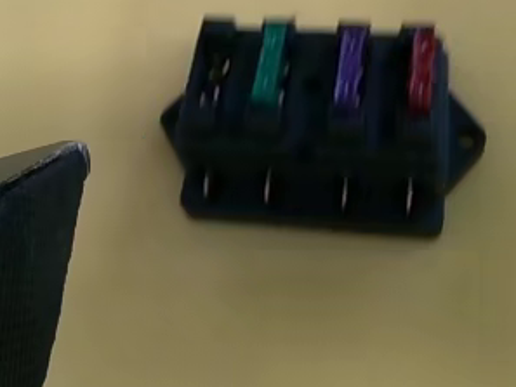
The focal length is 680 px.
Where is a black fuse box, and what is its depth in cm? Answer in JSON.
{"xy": [297, 127], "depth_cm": 15.6}
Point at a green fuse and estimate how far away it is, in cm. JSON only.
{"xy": [270, 63], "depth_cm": 15.8}
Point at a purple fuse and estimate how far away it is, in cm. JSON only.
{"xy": [351, 37], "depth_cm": 15.9}
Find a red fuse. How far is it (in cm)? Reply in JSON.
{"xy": [421, 75], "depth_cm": 15.1}
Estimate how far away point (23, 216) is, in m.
0.08
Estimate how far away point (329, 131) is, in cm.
15.1
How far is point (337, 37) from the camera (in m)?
0.16
